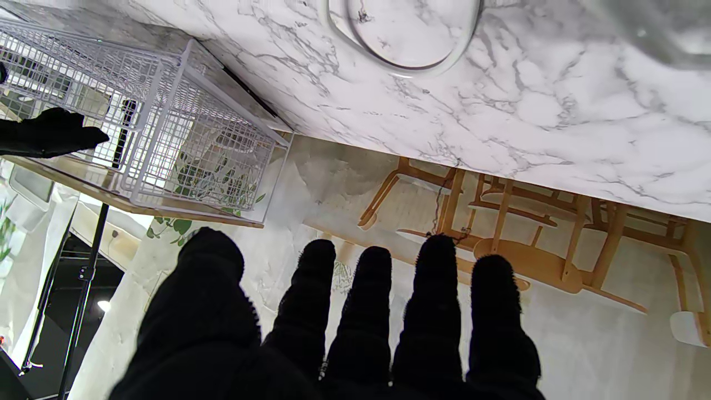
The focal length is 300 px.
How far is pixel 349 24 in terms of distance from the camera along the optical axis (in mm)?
201

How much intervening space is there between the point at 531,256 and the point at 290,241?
0.507 m

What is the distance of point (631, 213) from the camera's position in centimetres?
54.5

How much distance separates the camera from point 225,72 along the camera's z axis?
0.359 m

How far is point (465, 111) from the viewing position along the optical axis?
0.261 m

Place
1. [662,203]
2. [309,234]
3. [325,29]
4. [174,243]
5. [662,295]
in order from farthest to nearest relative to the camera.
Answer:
[174,243]
[309,234]
[662,295]
[662,203]
[325,29]

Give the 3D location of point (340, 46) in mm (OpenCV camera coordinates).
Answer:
(-6, -126, 230)

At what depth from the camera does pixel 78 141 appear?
1.056 feet

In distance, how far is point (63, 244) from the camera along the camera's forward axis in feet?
4.090

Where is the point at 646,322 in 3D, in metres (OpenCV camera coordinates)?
(0.467, 0.172, 0.468)

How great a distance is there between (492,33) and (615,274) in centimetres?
54.1

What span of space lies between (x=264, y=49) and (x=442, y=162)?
0.270m

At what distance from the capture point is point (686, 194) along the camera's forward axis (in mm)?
264

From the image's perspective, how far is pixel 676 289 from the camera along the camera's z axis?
0.477 meters

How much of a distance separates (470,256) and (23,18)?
793mm

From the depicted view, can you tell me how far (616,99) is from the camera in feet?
0.589

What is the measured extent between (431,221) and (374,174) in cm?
17.4

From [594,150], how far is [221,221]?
0.432m

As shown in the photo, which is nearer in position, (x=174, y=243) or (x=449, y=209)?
(x=449, y=209)

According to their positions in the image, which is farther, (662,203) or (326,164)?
(326,164)

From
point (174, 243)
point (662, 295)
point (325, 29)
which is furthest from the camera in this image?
point (174, 243)

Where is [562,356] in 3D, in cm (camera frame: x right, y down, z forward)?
(34.4, 23.2, 48.3)

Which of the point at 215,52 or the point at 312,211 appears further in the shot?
the point at 312,211
